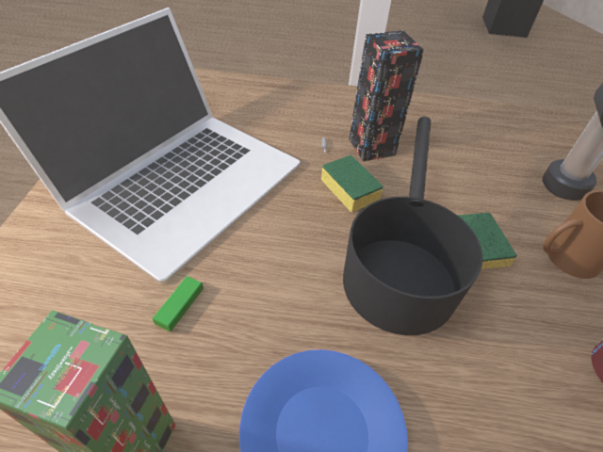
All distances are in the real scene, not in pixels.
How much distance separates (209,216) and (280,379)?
11.31 inches

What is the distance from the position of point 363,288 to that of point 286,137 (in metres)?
0.41

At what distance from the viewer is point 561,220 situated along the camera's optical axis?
0.72 metres

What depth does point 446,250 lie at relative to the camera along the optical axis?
62.0 centimetres

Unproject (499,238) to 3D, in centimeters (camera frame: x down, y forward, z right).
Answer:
(1.9, 64.7, 30.4)

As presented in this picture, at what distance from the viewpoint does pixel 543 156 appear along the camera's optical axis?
83.6cm

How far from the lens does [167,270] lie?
1.954ft

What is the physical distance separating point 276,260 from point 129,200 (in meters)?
0.26

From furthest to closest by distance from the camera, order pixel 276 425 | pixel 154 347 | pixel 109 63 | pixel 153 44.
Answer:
pixel 153 44
pixel 109 63
pixel 154 347
pixel 276 425

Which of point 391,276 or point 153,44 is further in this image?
point 153,44

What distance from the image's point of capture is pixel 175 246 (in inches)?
24.63

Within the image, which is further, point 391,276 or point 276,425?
point 391,276

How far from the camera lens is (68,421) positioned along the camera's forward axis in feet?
0.89

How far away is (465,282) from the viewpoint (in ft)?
1.86

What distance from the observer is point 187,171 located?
2.413ft

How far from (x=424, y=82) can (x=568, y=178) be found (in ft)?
7.10

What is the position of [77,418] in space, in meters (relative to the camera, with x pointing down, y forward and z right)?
(0.128, 0.280, -0.148)
